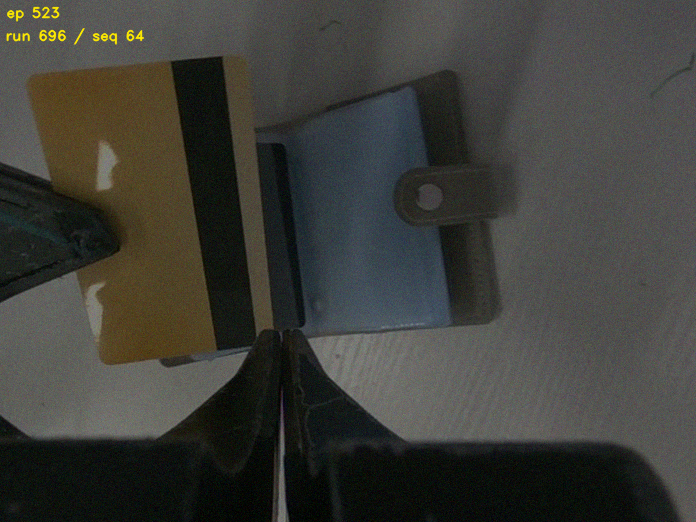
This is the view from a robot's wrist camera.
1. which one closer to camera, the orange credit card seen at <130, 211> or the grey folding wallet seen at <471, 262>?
The orange credit card.
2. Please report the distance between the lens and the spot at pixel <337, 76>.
254 millimeters.
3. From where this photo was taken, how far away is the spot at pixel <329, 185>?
246 millimeters.
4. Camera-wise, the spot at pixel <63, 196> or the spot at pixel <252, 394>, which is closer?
The spot at pixel <252, 394>.
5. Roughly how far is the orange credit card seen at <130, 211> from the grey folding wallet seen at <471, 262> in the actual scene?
137 millimeters.
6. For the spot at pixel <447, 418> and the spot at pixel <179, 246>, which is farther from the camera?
The spot at pixel <447, 418>.
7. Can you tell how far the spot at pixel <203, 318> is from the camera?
159 millimeters.
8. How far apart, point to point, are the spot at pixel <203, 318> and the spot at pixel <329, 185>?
105 millimeters.
